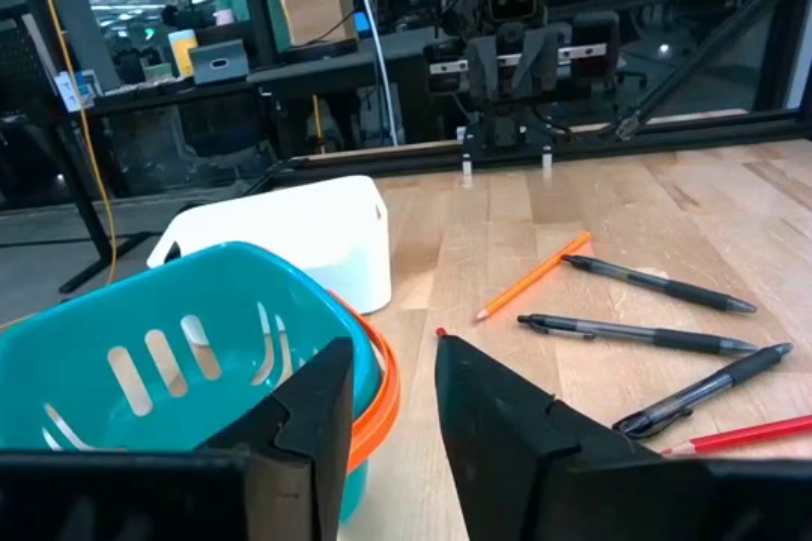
To remove the red pencil located at (808, 423) from the shot by discarding one half, right or left, which half goes? Format: JSON
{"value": "right"}
Swiping the orange pencil located at (496, 302) toward the gripper: right or left, from the camera's view? Format: JSON
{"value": "left"}
If I poke the left side of the red pencil located at (808, 423), as seen in the image, does it move closer to the orange pencil located at (496, 302)? Format: JSON
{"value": "no"}
Would a person facing the camera need to reach to their right to get the teal basket located at (140, 365)? Format: JSON
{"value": "yes"}
Which side of the teal basket located at (140, 365) would you tap to send it away from the middle of the picture, right or left? Format: JSON
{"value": "right"}
